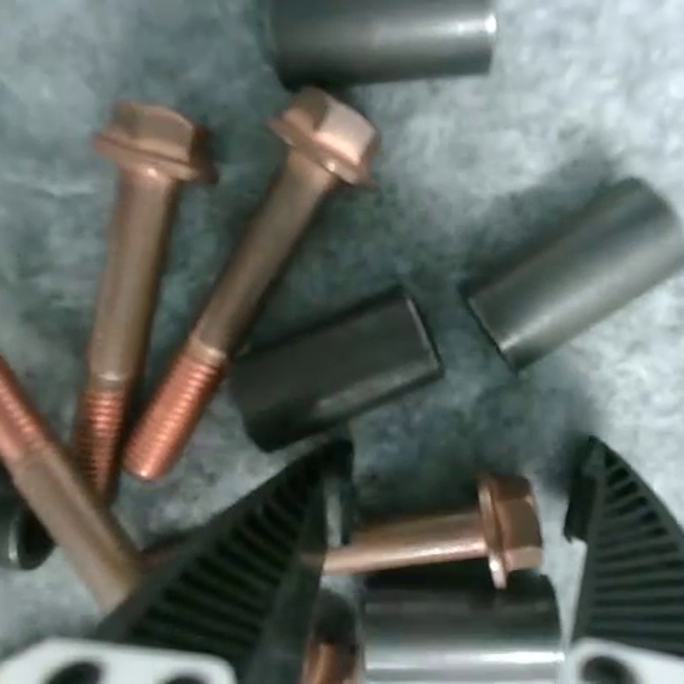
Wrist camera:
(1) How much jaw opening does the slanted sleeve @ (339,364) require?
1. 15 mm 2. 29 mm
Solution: 1. 15 mm
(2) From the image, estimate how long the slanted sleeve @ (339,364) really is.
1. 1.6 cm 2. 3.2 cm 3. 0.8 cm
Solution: 2. 3.2 cm
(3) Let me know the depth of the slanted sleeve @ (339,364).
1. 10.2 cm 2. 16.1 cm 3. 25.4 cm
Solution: 1. 10.2 cm
